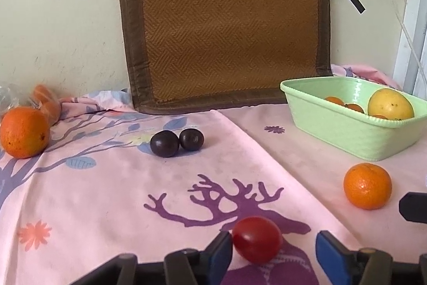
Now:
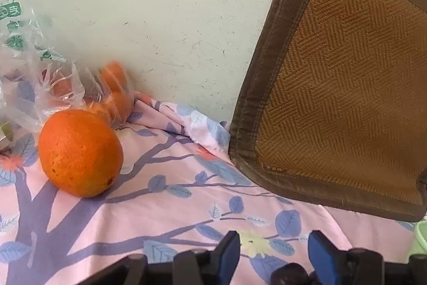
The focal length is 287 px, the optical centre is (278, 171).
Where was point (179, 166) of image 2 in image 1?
[95, 124]
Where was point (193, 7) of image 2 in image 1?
[72, 26]
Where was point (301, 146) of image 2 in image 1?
[190, 81]
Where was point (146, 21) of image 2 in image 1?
[48, 50]
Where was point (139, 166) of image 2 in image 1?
[67, 133]
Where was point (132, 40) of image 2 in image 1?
[44, 67]
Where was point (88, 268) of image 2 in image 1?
[31, 178]
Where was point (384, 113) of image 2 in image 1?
[244, 25]
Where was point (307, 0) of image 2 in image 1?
out of view
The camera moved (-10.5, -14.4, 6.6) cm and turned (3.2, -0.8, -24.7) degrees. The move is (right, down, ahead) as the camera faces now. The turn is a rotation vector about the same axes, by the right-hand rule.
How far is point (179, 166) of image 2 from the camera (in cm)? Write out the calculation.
Match in image 1: (95, 124)
Lens distortion: too large to triangulate
Depth by eye ≈ 28.6 cm
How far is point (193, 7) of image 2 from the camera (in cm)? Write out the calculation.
Match in image 1: (72, 26)
Lens distortion: too large to triangulate
Depth by eye ≈ 27.9 cm
